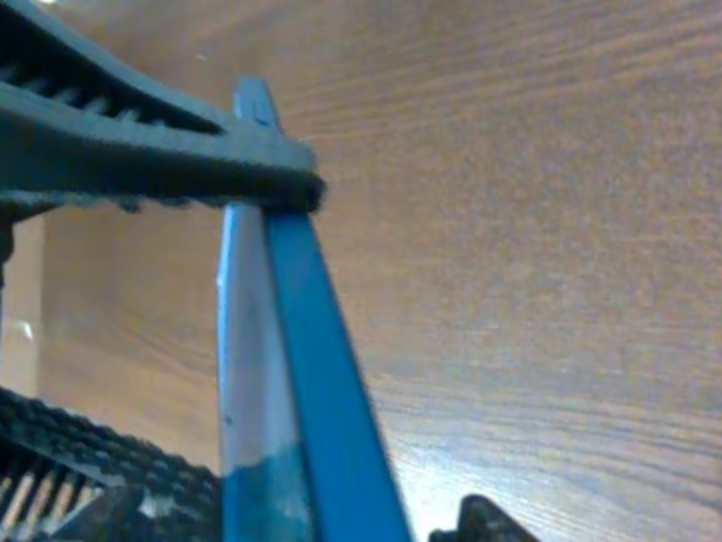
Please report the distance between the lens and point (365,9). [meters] roughly 0.391m
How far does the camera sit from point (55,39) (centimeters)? roughly 10.0cm
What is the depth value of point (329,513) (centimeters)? roughly 6.1cm
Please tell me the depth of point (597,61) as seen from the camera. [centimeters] roughly 28.6cm
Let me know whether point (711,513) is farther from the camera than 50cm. nope
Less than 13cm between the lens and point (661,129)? nope
